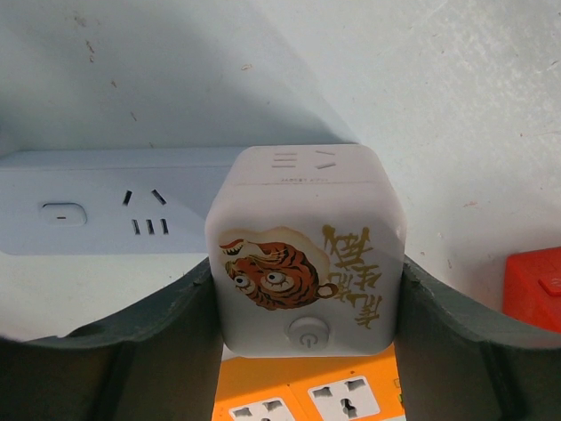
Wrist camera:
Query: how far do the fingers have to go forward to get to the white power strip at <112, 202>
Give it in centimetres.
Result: about 2.5 cm
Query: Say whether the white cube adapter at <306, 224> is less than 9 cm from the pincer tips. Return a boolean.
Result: true
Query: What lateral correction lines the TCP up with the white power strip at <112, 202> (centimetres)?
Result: 8.5 cm to the left
